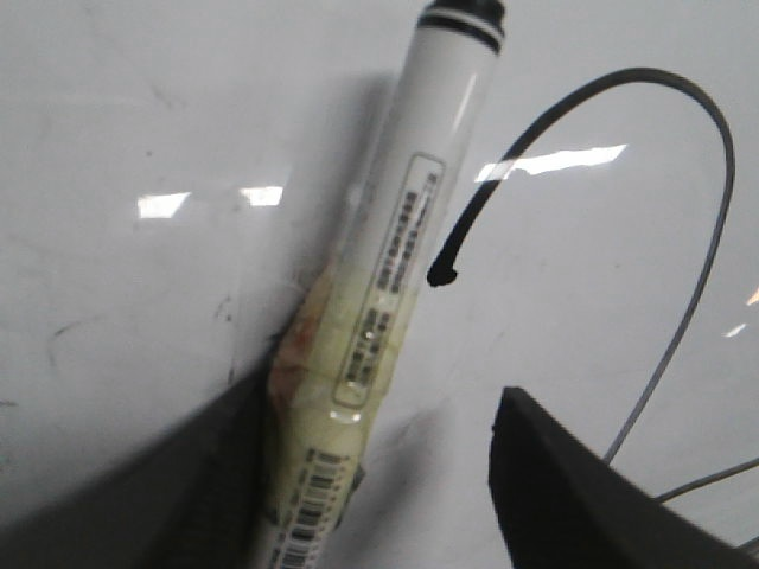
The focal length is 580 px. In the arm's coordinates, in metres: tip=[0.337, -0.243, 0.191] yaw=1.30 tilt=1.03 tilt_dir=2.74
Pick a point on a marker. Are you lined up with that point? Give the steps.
Marker: pixel (333, 366)
Where the gripper would land, going straight down: (370, 438)
Error right in the picture ≈ -0.014 m
Error up in the picture ≈ -0.004 m
Picture right, in the arm's axes = (cos(yaw), sin(yaw)) = (cos(1.30), sin(1.30)) = (0.267, 0.964)
Picture up, in the arm's axes = (-sin(yaw), cos(yaw)) = (-0.964, 0.267)
Move = error right × picture right + error up × picture up = -0.014 × (0.267, 0.964) + (-0.004) × (-0.964, 0.267) = (0.000, -0.015) m
Goal = tip + move = (0.337, -0.243) + (0.000, -0.015) = (0.337, -0.258) m
Distance to move = √(0.000² + (-0.015)²) = 0.015 m
Lined up (within 0.02 m)? 0.015 < 0.02, so yes
